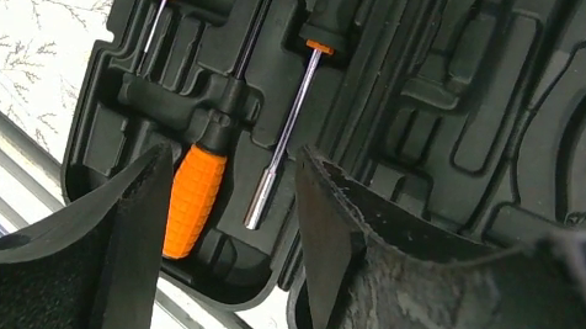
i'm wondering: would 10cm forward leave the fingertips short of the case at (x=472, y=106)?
no
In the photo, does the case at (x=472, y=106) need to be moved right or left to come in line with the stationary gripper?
left
